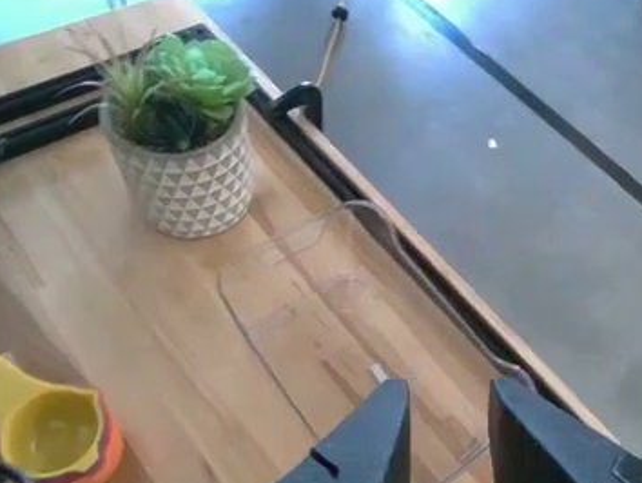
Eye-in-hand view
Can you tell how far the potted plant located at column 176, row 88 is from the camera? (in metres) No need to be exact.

The camera is separated from the potted plant located at column 176, row 88 by 0.51m.

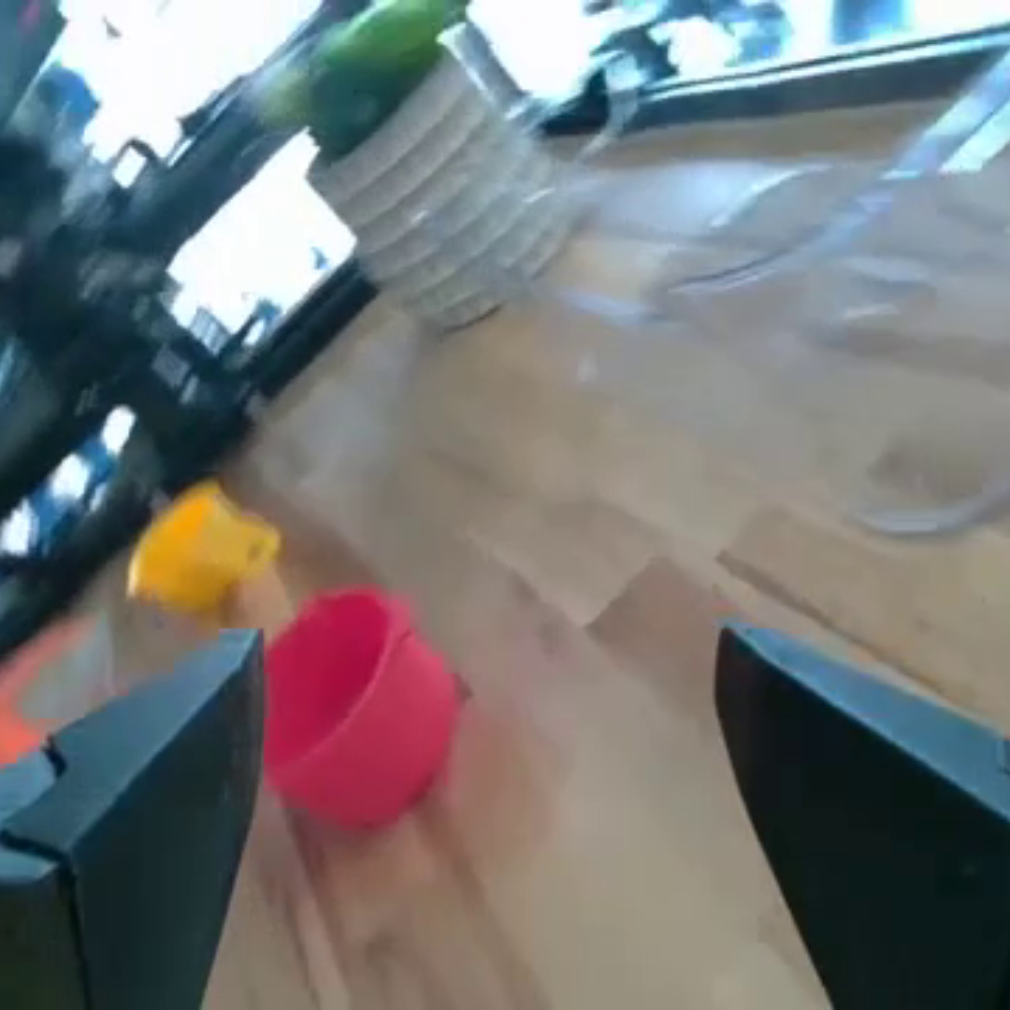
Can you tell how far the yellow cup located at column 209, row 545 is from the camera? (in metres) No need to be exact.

The camera is separated from the yellow cup located at column 209, row 545 by 0.49m.

